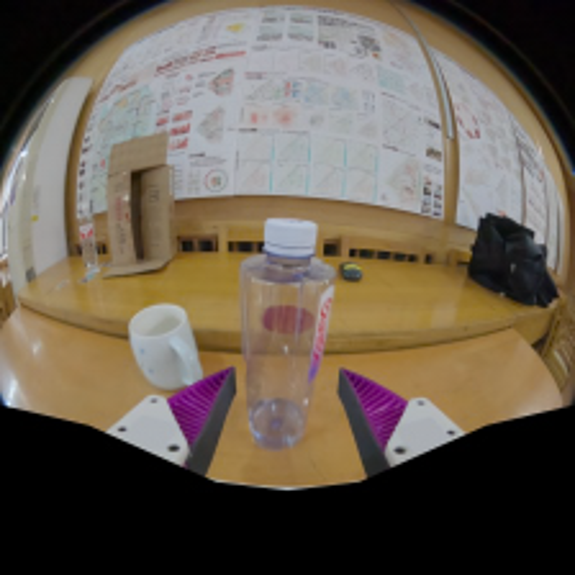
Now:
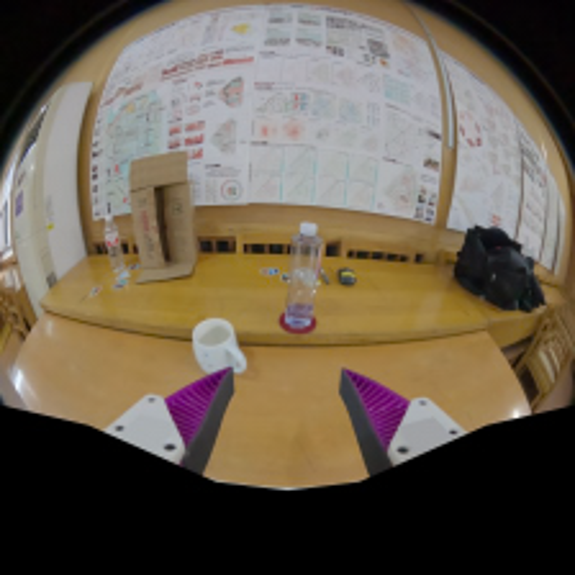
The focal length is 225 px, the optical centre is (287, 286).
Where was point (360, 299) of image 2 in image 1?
[370, 294]
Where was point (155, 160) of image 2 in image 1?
[136, 143]
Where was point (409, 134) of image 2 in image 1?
[408, 122]
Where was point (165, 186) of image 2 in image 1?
[143, 170]
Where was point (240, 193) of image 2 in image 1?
[225, 184]
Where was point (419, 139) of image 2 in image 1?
[419, 128]
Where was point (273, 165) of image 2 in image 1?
[262, 153]
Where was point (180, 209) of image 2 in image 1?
[157, 196]
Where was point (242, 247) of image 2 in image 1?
[227, 245]
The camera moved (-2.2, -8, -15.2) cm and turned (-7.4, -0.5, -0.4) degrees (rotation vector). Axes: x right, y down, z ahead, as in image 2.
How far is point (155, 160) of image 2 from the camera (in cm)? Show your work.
In image 1: (136, 143)
Lens distortion: too large to triangulate
Depth ≈ 53.5 cm
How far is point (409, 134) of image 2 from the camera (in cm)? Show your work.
In image 1: (408, 122)
Lens distortion: too large to triangulate
Depth ≈ 65.3 cm
